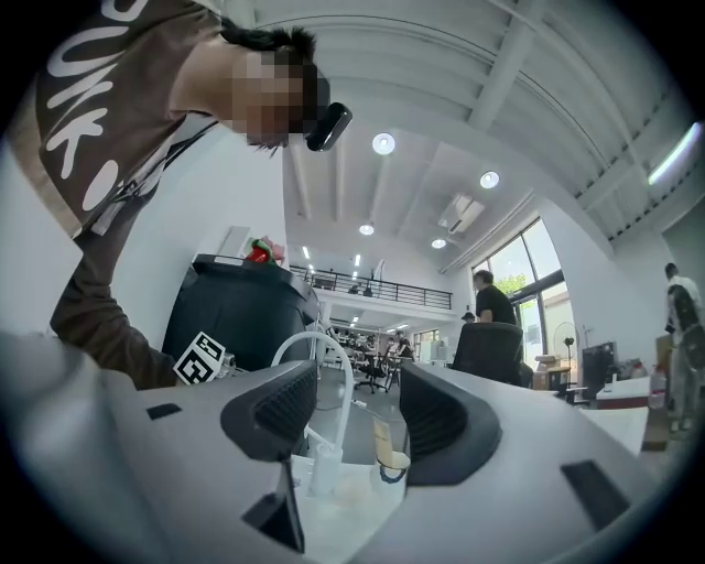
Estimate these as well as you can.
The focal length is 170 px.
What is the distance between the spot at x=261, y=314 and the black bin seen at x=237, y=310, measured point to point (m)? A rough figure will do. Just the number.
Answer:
0.09
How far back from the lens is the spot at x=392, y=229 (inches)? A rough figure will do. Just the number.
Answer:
290
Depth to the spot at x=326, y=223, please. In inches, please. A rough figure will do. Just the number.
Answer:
301
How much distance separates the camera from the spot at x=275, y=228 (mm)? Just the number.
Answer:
3136
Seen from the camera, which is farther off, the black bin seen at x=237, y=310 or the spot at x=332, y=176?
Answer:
spot at x=332, y=176
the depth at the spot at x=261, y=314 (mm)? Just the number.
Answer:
503
